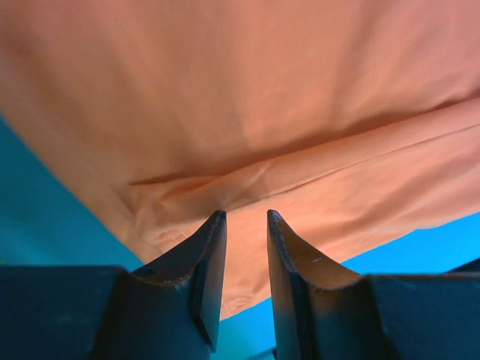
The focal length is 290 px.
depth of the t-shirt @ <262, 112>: 135 millimeters.
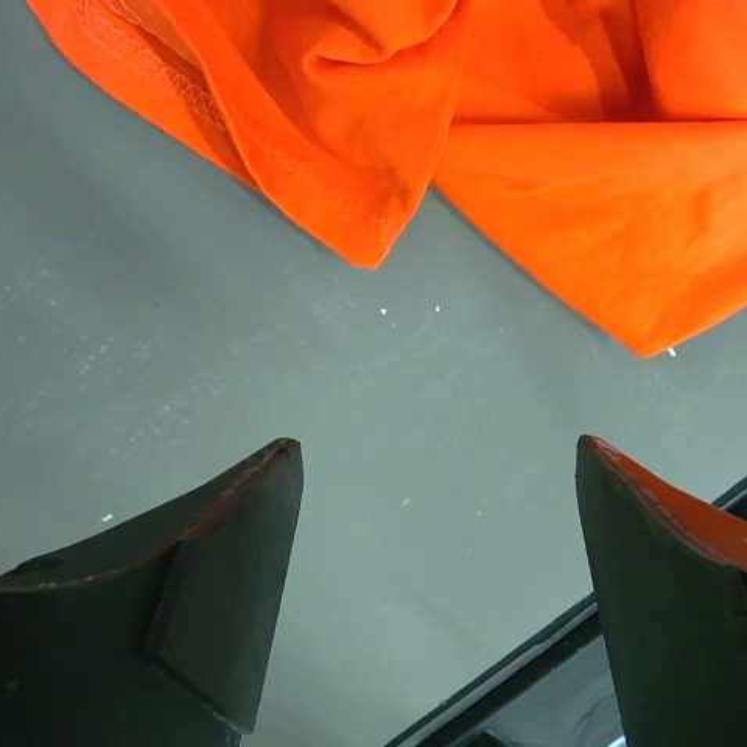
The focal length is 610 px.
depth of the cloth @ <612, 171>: 188 millimeters.
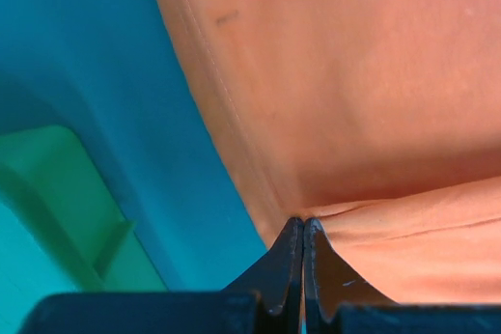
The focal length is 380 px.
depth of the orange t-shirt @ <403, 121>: 153 millimeters.
